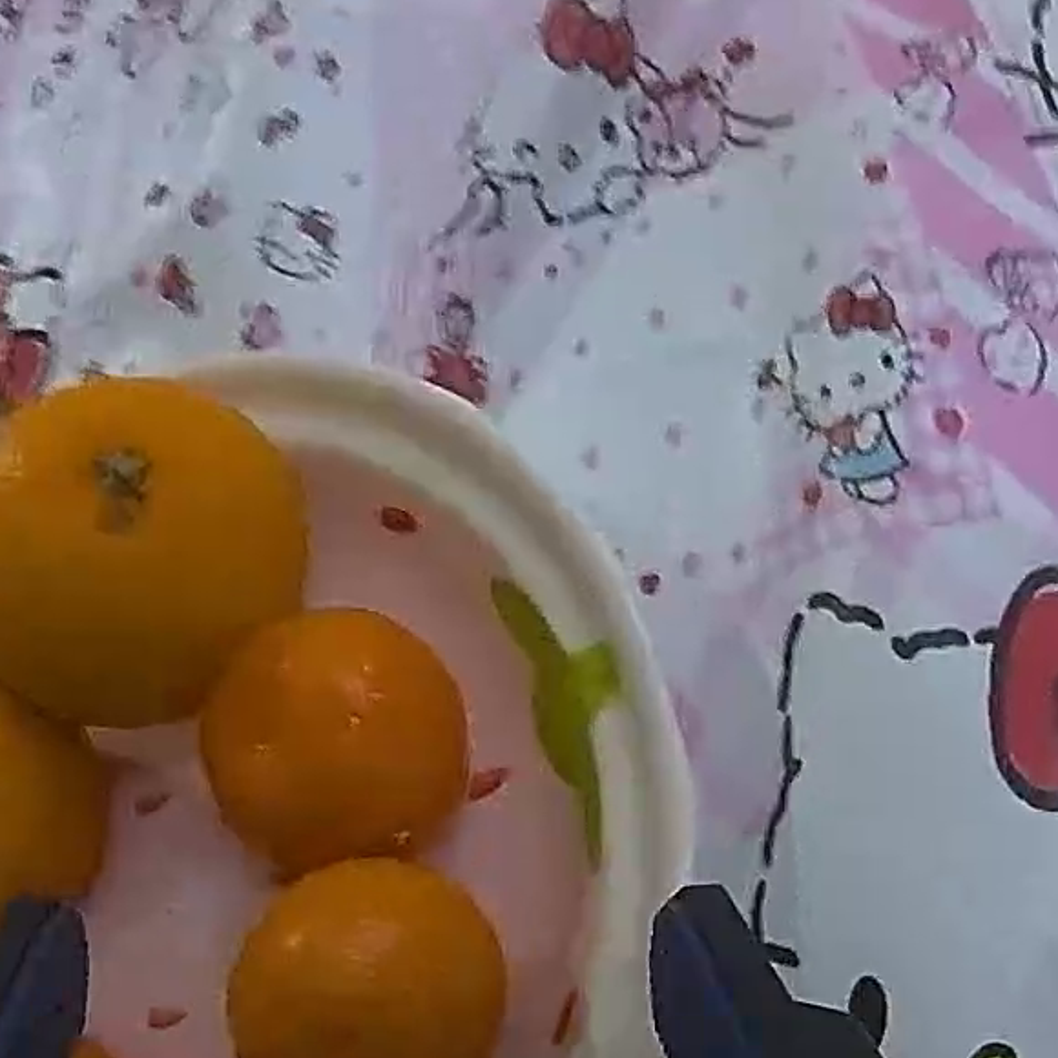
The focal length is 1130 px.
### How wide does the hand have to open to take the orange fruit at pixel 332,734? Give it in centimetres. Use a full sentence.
The true width of the orange fruit at pixel 332,734 is 4.1 cm.

